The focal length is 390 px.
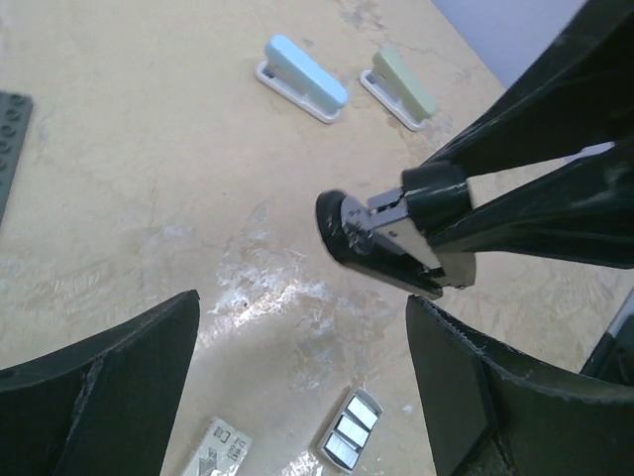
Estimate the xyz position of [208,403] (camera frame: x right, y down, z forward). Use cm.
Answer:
(-8.3, 11.7, 27.9)

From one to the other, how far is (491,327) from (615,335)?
0.682 ft

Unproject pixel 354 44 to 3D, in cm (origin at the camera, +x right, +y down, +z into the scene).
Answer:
(4.4, -28.0, 54.5)

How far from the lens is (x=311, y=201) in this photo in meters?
0.394

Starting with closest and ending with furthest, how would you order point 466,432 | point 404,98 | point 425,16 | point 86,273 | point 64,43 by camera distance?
1. point 466,432
2. point 86,273
3. point 64,43
4. point 404,98
5. point 425,16

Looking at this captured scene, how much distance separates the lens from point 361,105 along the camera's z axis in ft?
1.614

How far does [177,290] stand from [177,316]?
193 millimetres

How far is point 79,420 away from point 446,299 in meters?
0.379

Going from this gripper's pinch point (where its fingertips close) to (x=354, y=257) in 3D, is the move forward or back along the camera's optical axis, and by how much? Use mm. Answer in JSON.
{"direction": "forward", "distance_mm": 26}

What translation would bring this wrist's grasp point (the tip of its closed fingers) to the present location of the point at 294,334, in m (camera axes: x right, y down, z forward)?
(-0.016, 0.055, 0.179)

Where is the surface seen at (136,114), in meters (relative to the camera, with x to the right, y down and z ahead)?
(-0.175, -0.118, 0.358)

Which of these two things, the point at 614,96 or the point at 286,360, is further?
the point at 286,360

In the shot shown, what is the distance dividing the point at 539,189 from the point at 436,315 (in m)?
0.054

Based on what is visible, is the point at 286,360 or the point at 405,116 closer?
the point at 286,360

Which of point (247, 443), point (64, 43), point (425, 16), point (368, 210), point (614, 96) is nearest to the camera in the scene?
point (614, 96)

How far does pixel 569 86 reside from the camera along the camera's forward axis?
124mm

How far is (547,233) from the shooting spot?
0.136 metres

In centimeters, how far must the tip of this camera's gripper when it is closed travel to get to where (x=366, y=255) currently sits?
4.5

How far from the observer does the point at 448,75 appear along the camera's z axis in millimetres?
610

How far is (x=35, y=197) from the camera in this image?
0.292 m

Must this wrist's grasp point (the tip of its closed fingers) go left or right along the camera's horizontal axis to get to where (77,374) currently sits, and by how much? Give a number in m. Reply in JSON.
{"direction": "left", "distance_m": 0.039}

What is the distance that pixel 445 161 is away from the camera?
0.159 metres

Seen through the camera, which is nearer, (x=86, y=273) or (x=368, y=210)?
(x=368, y=210)

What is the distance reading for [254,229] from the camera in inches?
13.95

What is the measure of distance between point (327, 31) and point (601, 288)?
521 mm

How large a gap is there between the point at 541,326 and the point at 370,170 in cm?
27.1

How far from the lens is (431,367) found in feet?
0.384
